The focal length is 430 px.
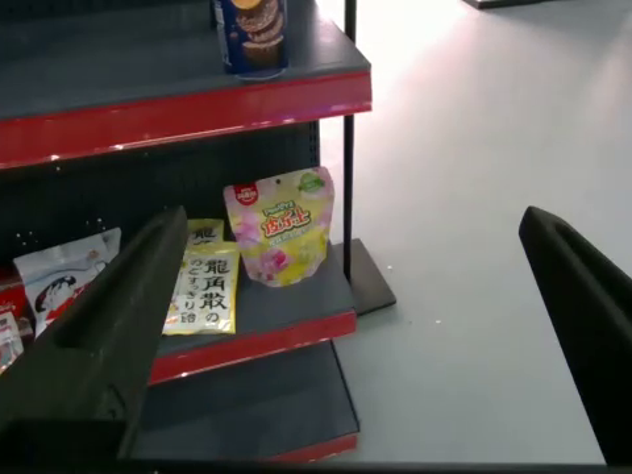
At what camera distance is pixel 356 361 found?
4.033 ft

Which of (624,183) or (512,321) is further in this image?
(624,183)

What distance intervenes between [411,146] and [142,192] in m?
1.39

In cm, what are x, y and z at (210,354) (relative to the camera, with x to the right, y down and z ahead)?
(-16.9, 19.0, 69.8)

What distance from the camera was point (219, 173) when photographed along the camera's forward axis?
0.83 m

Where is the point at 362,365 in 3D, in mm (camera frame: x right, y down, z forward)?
(133, 363, 1223)

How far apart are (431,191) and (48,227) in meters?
1.35

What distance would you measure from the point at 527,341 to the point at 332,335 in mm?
816

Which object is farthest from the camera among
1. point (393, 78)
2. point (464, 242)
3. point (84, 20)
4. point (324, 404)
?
point (393, 78)

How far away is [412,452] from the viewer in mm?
1057

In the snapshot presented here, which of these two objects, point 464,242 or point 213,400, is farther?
point 464,242

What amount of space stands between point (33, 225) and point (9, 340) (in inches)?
9.06

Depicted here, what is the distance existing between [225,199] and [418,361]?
32.50 inches

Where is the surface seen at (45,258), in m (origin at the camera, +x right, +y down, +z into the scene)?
(-0.465, 0.037, 0.749)

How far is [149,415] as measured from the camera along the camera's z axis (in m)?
1.01

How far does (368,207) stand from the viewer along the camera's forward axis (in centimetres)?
167.2

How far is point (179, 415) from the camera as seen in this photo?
3.339 feet

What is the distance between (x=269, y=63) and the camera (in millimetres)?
404

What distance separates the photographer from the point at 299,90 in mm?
419

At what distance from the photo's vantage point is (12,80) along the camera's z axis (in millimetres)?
434

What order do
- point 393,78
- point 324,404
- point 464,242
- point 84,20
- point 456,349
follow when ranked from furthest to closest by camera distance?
point 393,78 → point 464,242 → point 456,349 → point 324,404 → point 84,20

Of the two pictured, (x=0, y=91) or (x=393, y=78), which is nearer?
(x=0, y=91)

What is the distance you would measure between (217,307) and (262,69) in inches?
16.91
